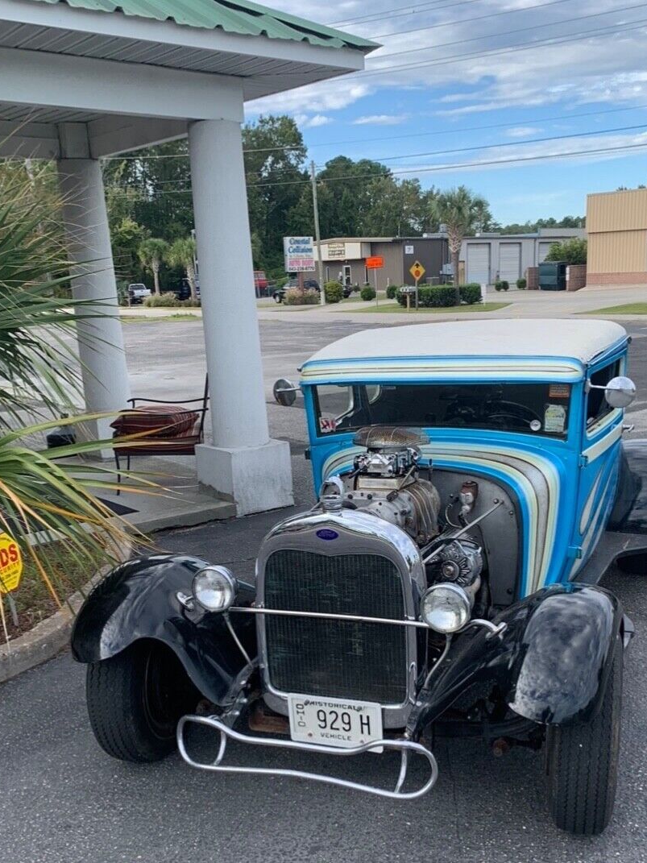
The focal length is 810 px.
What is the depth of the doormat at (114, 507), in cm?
648.0
